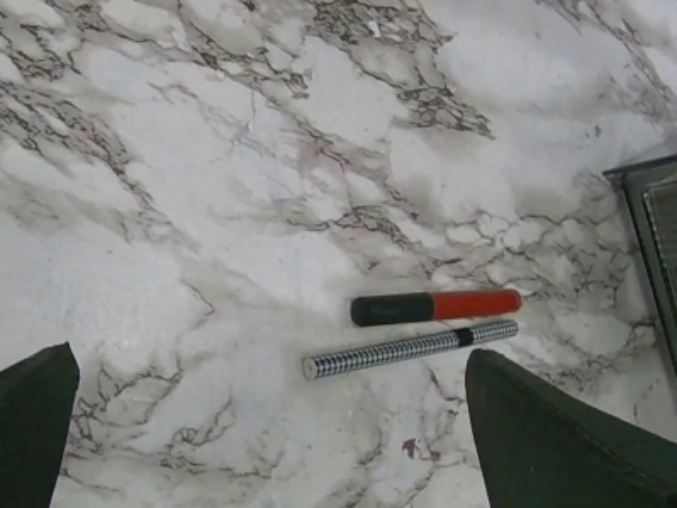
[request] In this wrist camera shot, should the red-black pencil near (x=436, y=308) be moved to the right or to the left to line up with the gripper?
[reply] Left.
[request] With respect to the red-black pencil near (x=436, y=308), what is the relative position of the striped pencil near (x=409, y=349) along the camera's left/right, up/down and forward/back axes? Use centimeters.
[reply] Left 1.3 cm, then down 1.8 cm, then back 0.5 cm.
